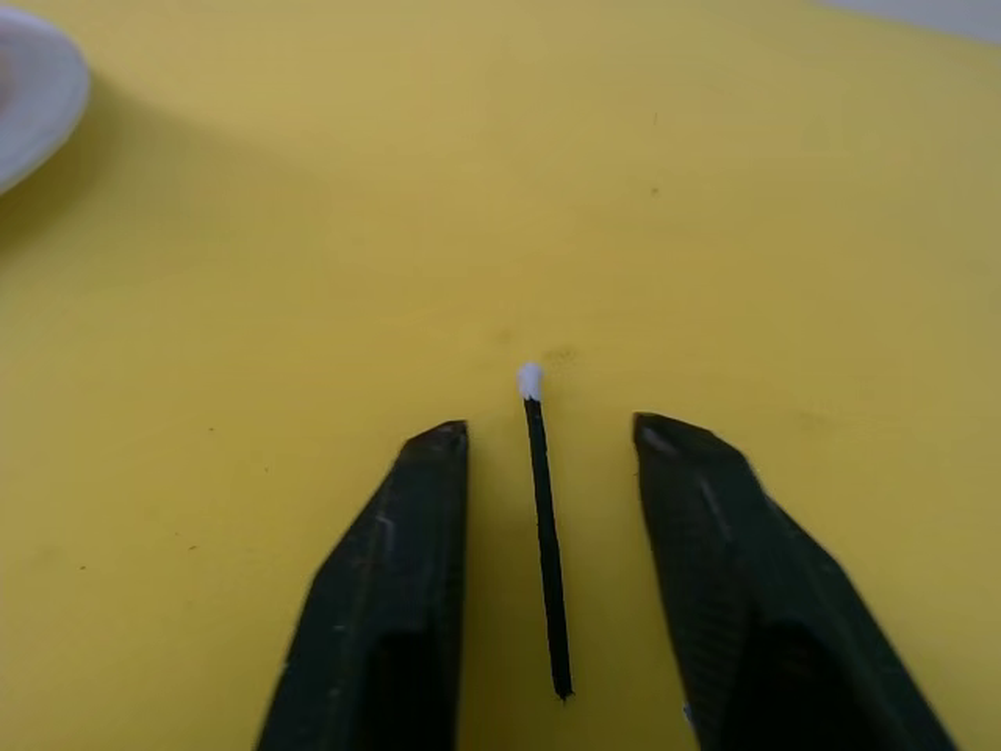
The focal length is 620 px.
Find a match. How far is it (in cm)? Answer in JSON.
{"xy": [543, 524], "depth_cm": 9.6}
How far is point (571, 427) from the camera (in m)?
0.11
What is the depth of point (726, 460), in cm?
7.7
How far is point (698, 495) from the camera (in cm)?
7.3
